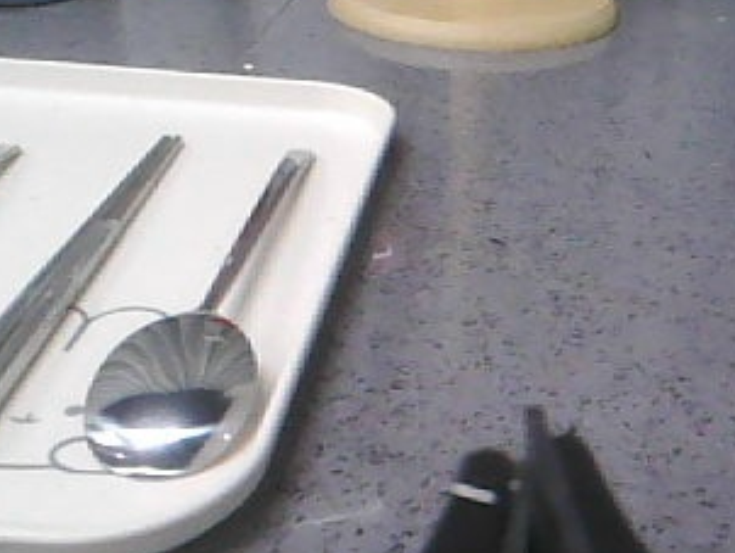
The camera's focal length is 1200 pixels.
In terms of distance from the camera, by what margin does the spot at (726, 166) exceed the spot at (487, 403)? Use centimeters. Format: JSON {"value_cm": 13.4}
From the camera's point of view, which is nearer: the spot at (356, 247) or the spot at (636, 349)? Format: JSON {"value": "spot at (636, 349)"}
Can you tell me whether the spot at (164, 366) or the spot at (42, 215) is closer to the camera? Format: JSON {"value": "spot at (164, 366)"}
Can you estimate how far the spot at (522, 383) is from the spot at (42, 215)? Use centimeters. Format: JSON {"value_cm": 16.8}
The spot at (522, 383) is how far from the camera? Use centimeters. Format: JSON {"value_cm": 29.9}
